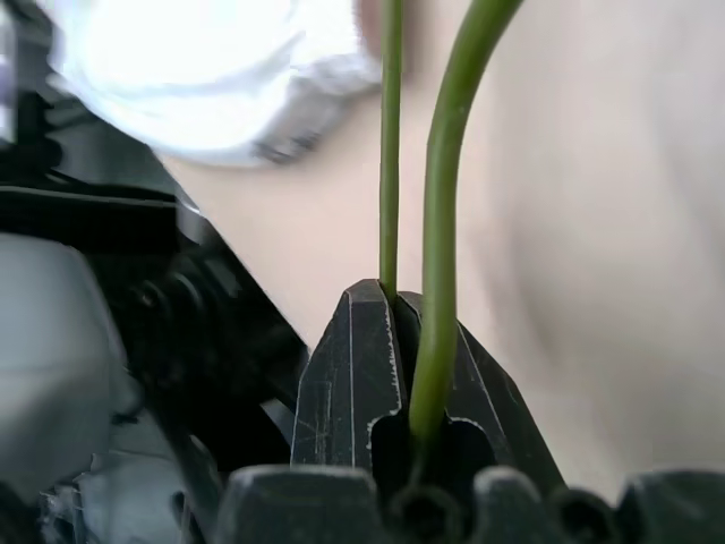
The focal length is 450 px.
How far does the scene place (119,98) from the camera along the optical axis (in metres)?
0.250

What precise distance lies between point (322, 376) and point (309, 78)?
4.71 inches

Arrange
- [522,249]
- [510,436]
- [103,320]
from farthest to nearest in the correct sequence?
[103,320]
[522,249]
[510,436]

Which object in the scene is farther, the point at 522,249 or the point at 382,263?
the point at 522,249

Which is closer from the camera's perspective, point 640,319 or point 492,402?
point 492,402

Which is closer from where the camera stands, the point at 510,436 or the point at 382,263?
the point at 510,436

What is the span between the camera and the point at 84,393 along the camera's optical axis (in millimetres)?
273

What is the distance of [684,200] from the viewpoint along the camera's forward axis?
0.104 metres

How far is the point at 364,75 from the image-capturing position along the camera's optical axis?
14.1cm

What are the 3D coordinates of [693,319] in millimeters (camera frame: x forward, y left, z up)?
(103, -77, -12)

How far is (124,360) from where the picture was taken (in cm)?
30.6

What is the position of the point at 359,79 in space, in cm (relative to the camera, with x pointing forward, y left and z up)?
(14.4, 0.0, 6.0)

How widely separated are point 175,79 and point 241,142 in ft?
0.209

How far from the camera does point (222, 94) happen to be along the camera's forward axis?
0.183m

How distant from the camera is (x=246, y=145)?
176 mm

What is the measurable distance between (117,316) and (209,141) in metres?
0.184

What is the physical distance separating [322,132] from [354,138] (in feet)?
0.054

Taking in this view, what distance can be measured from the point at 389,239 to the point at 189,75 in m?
0.158

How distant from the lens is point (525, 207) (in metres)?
0.124

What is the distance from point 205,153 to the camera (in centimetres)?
19.9

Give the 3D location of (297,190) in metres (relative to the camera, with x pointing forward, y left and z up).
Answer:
(0.173, 0.024, 0.030)

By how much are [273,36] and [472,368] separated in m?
0.141

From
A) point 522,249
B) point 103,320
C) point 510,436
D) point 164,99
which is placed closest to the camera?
point 510,436
